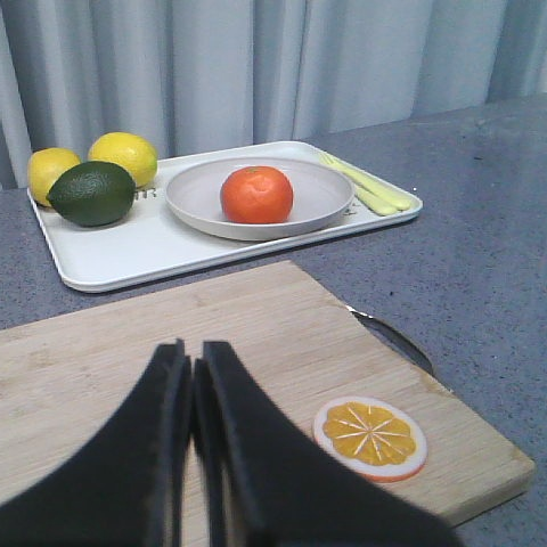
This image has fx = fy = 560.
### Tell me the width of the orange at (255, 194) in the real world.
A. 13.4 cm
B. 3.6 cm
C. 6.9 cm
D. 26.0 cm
C. 6.9 cm

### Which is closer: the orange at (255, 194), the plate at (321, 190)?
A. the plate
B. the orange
B. the orange

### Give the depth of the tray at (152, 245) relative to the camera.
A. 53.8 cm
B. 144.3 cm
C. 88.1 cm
A. 53.8 cm

